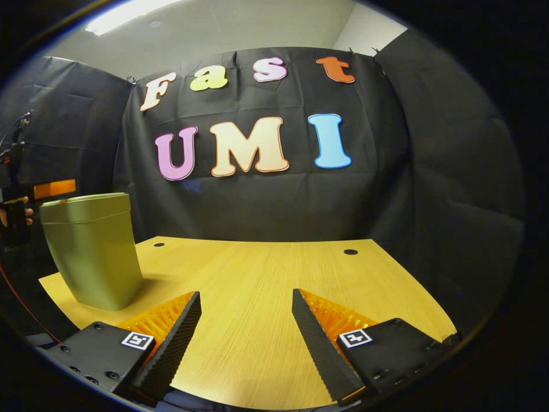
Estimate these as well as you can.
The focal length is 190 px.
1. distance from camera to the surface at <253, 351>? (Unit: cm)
about 19.8 cm
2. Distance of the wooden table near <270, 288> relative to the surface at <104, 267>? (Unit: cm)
about 36.1 cm
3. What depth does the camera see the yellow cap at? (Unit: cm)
This photo doesn't show any yellow cap.
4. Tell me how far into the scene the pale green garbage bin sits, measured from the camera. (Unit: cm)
about 21.6 cm
